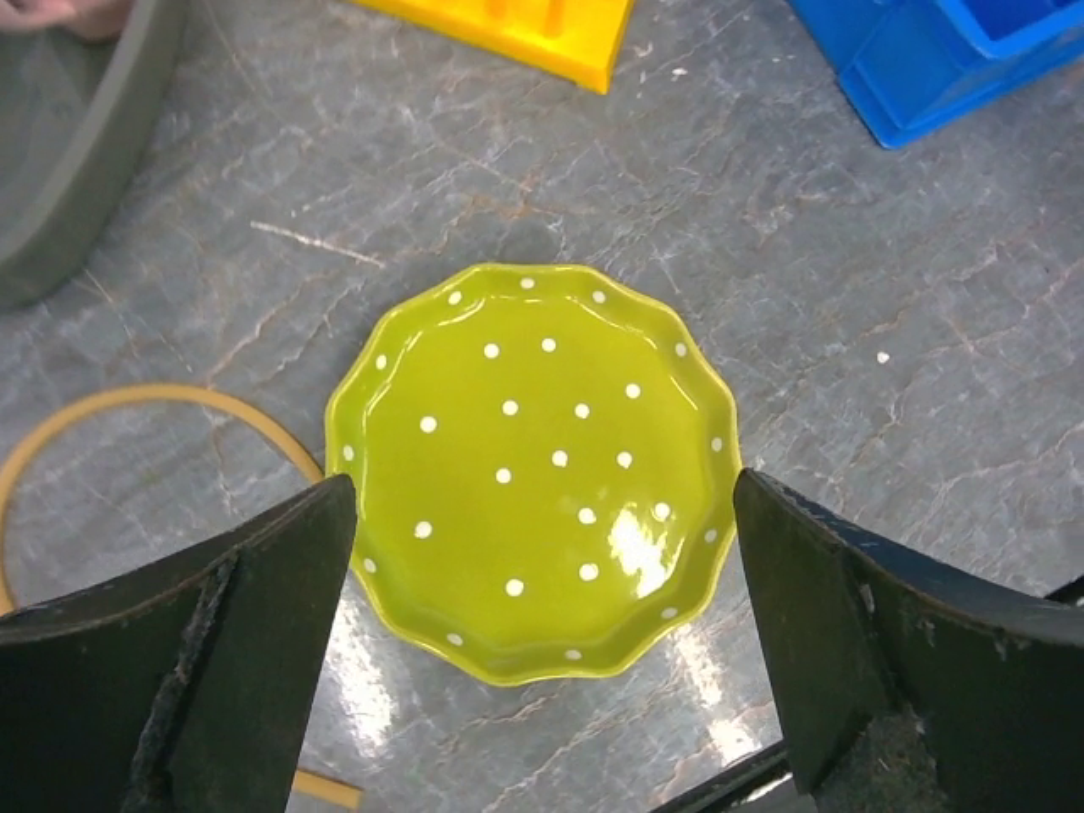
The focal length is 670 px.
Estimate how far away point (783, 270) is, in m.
0.370
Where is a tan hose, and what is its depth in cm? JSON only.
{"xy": [310, 783], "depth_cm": 28.0}
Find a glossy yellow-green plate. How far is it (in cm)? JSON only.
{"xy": [532, 422], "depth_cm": 32.1}
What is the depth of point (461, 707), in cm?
29.8
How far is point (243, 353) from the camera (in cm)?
31.8
